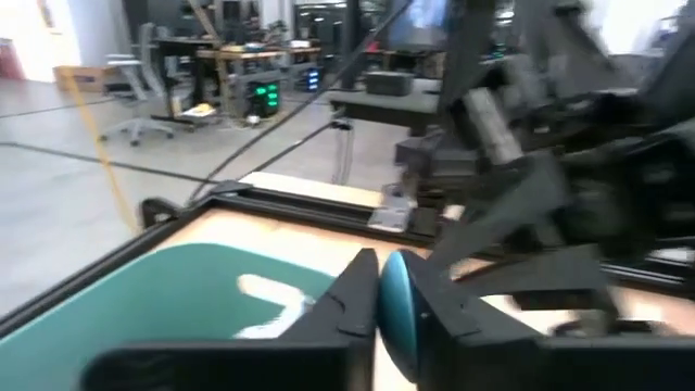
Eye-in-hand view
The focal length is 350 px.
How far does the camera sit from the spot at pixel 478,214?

Approx. 17.4 cm

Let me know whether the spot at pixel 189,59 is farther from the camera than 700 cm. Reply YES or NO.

NO

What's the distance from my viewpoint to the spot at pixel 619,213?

Approx. 16.5 cm

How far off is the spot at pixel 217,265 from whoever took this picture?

Approx. 29.8 cm

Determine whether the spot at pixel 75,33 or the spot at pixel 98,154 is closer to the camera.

The spot at pixel 98,154

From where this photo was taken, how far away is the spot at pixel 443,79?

Approx. 44.8 cm

